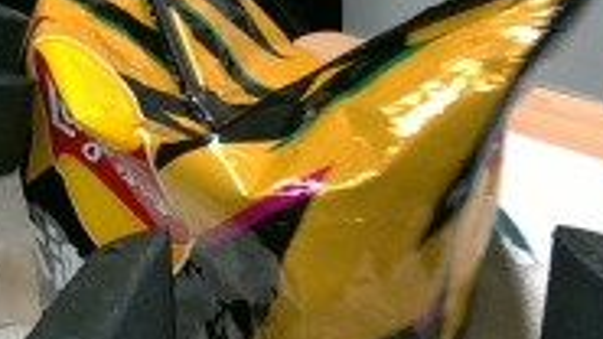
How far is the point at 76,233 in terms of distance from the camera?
14.7 cm

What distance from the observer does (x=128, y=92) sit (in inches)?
5.61

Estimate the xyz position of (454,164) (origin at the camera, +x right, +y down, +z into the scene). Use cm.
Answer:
(2.0, -0.1, 9.3)

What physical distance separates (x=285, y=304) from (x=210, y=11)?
89 millimetres

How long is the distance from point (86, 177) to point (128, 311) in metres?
0.067

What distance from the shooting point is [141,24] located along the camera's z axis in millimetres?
158

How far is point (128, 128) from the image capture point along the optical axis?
13.4 cm

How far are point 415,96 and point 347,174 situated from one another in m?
0.013

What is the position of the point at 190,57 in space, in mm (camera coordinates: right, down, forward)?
(-24, -24, 155)

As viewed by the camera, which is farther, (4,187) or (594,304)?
(4,187)

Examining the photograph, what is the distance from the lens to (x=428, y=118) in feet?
0.301

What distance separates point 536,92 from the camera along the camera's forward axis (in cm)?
49.6

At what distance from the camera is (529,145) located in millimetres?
415

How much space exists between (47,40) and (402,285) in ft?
0.298

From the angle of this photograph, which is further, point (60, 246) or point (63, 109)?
point (60, 246)

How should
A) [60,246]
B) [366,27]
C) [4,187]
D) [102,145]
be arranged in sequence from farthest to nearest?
[366,27] > [4,187] > [60,246] > [102,145]

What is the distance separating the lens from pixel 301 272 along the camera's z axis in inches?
3.91

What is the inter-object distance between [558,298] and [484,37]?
0.038 m

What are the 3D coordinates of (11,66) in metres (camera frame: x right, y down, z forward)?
(-0.078, -0.027, 0.194)

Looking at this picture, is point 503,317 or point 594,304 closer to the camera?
point 594,304

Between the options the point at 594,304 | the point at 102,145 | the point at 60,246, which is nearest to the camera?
the point at 594,304

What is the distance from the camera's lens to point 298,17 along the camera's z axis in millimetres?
1500
